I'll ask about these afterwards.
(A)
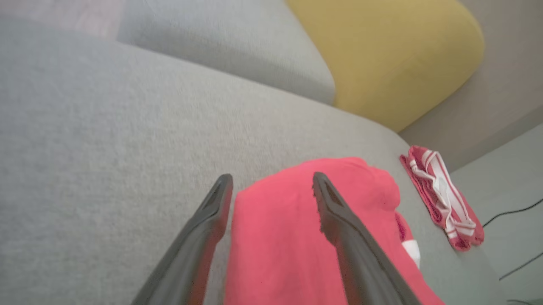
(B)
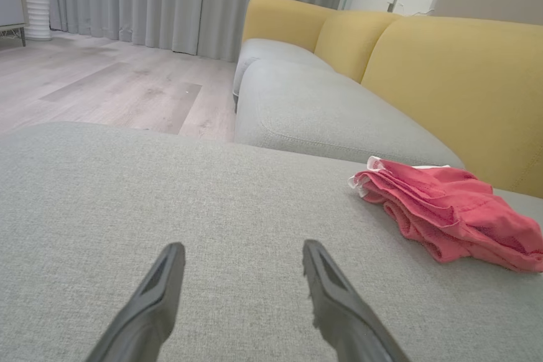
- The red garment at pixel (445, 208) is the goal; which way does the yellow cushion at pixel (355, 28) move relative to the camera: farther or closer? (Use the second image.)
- Closer.
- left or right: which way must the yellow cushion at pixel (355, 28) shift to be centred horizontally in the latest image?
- Left.
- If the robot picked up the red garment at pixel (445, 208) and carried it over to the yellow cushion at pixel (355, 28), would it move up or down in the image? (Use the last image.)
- Up.
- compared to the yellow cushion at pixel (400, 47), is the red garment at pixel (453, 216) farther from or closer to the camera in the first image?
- Closer.
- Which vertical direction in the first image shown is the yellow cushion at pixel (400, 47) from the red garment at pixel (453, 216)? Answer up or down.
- Up.
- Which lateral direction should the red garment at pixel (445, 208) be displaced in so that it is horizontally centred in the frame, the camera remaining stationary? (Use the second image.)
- Left.
